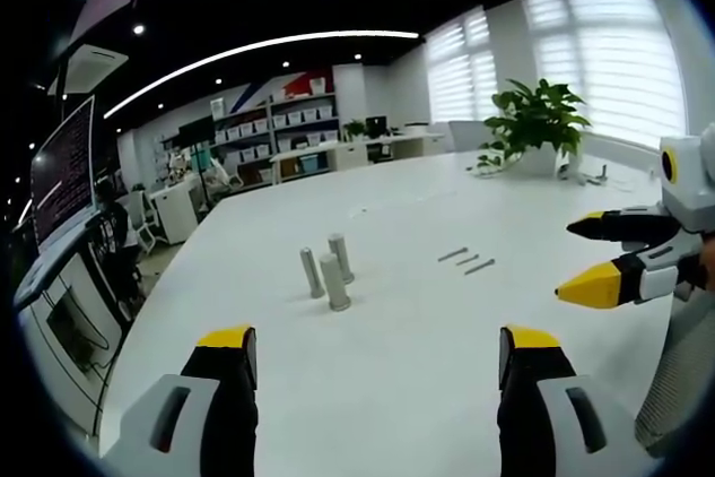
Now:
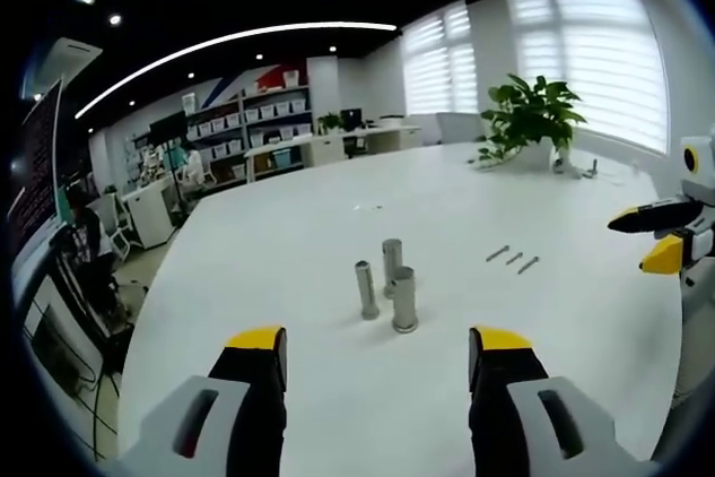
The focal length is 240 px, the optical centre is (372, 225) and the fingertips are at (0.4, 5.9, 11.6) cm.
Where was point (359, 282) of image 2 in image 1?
[305, 267]
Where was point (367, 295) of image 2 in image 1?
[312, 279]
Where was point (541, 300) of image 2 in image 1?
[479, 300]
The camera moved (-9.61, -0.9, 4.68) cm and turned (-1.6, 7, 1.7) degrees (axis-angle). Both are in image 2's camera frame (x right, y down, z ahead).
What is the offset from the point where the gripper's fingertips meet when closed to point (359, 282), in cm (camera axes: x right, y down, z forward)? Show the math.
In image 1: (305, 267)
Lens distortion: small
Corrected for the turn = (305, 267) rotated by (1.6, -7, -1.7) degrees = (274, 264)
Parallax in x = 274 - 359 = -85 px
Pixels from centre = 274 - 372 = -98 px
Depth = (focal length * move right - pixels from centre * move ahead) / parallax = (240 * (-9.61) - (-98) * 4.68) / (-85) = (-2306.4 - (-458.64)) / (-85) = -1847.76 / (-85) = 21.7 cm
Right of the camera = (x - centre x) * depth / focal length = (359 - 372) * 21.7 / 240 = -1.2 cm
Down from the camera = (y - centre y) * depth / focal length = (282 - 225) * 21.7 / 240 = 5.2 cm
Offset = (right, down, depth) - fingertips = (-1.2, 5.2, 21.7) - (0.4, 5.9, 11.6) = (-1.6, -0.7, 10.1) cm
Would the fingertips close on that exact spot? no
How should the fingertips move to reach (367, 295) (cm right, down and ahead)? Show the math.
In image 1: (312, 279)
Lens distortion: small
Corrected for the turn = (312, 279) rotated by (1.6, -7, -1.7) degrees = (282, 276)
Parallax in x = 282 - 367 = -85 px
Pixels from centre = 282 - 372 = -90 px
Depth = (focal length * move right - pixels from centre * move ahead) / parallax = (240 * (-9.61) - (-90) * 4.68) / (-85) = (-2306.4 - (-421.2)) / (-85) = -1885.2 / (-85) = 22.2 cm
Right of the camera = (x - centre x) * depth / focal length = (367 - 372) * 22.2 / 240 = -0.5 cm
Down from the camera = (y - centre y) * depth / focal length = (295 - 225) * 22.2 / 240 = 6.5 cm
Offset = (right, down, depth) - fingertips = (-0.5, 6.5, 22.2) - (0.4, 5.9, 11.6) = (-0.9, 0.6, 10.6) cm
Would the fingertips close on that exact spot? no
